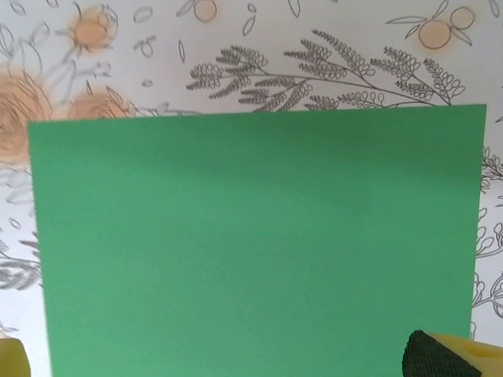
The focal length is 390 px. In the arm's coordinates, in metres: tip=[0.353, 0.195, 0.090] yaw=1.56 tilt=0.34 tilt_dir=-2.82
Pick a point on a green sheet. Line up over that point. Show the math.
Green sheet: pixel (245, 266)
Spot straight below the gripper: (236, 267)
Gap right in the picture ≈ 0.004 m
Gap up in the picture ≈ 0.000 m
Picture right, in the arm's axes = (cos(yaw), sin(yaw)) = (cos(1.56), sin(1.56)) = (0.011, 1.000)
Picture up, in the arm's axes = (-sin(yaw), cos(yaw)) = (-1.000, 0.011)
Move = gap right × picture right + gap up × picture up = 0.004 × (0.011, 1.000) + 0.000 × (-1.000, 0.011) = (0.000, 0.004) m
New position = tip + move = (0.353, 0.195) + (0.000, 0.004) = (0.353, 0.199) m
Distance to move = √(0.000² + 0.004²) = 0.004 m
Lined up already (within 0.02 m)? 0.004 < 0.02, so yes
